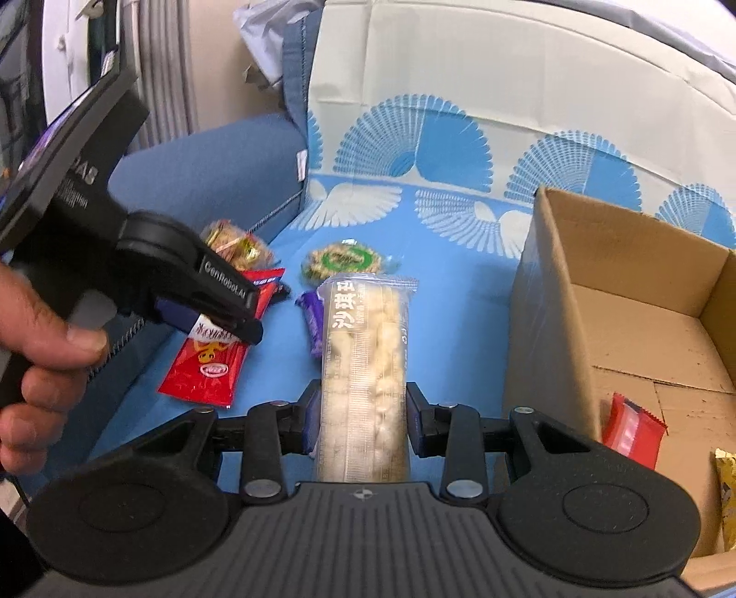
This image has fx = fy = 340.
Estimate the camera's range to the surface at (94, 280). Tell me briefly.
Roughly 12.1 cm.
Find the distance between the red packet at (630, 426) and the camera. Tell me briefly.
Approximately 16.8 cm.
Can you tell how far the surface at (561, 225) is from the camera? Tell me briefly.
About 30.9 cm.
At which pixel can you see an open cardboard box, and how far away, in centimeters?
(612, 318), 29.4 cm
